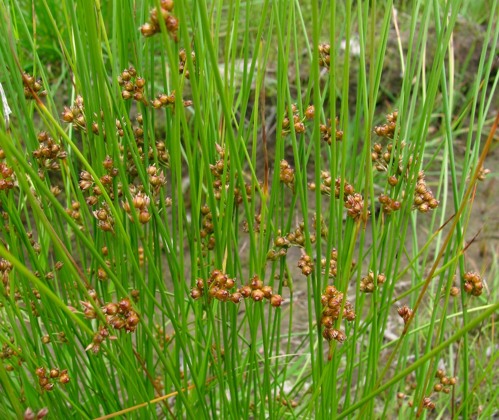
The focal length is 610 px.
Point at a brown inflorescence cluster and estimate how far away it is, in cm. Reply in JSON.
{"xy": [228, 284], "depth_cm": 15.1}
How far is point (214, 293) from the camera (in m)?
0.152
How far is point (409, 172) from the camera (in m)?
0.167
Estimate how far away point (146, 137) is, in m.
0.171
